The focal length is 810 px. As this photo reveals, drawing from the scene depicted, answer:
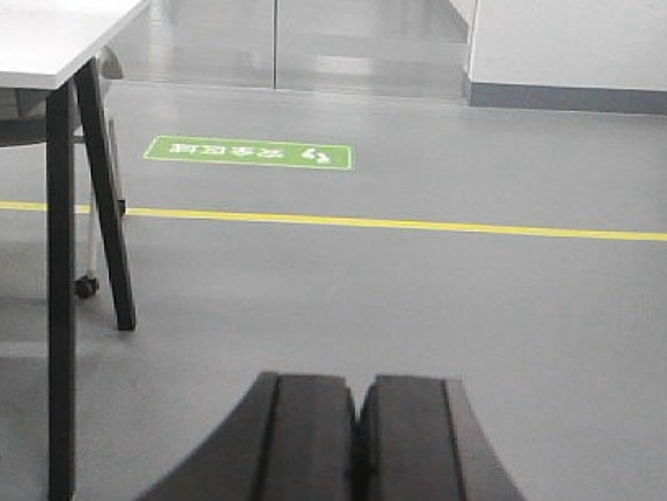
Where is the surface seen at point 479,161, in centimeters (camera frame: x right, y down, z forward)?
(58.1, -35.6, 324.1)

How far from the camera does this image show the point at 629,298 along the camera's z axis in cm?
221.2

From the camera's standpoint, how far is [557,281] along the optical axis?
7.469 feet

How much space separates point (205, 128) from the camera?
3.434 metres

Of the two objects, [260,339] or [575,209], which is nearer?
[260,339]

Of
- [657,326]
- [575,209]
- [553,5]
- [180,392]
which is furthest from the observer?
[553,5]

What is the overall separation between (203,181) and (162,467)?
1.519m

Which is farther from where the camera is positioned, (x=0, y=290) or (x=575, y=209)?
(x=575, y=209)

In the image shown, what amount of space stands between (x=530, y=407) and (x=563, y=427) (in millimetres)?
83

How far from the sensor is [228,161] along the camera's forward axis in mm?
3060

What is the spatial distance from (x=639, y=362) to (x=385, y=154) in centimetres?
158.4

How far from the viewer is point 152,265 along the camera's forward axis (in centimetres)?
223.2

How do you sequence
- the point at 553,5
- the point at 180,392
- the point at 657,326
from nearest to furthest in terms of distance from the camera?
the point at 180,392 < the point at 657,326 < the point at 553,5

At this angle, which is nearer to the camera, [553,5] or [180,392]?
[180,392]

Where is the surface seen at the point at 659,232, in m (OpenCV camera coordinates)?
(1.063, -0.060, 2.663)

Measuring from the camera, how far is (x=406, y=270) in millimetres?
2291

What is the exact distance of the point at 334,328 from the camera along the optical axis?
1969 mm

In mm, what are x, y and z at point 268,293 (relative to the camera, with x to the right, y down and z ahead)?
(-169, 111, 2115)

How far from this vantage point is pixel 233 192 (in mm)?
2766

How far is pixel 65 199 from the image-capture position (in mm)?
1375

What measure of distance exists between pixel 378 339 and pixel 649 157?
78.93 inches

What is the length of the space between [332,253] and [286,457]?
7.465 ft

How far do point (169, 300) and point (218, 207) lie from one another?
0.649m
